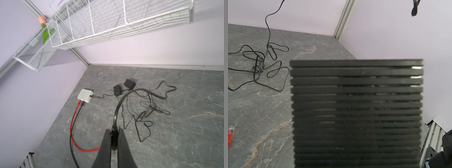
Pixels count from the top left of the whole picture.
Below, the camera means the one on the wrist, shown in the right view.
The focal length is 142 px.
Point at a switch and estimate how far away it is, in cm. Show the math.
Pixel: (355, 113)
Endpoints: (293, 142), (420, 141)
Span in the image = sqrt((420 - 293)^2 + (142 - 141)^2) = 127 px
Real span: about 6.1 cm
Depth = focal length * real span / span in the image = 142 * 6.1 / 127 = 6.8 cm
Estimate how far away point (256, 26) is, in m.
0.555
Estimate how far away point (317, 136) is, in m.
0.067
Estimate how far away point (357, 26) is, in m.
0.838
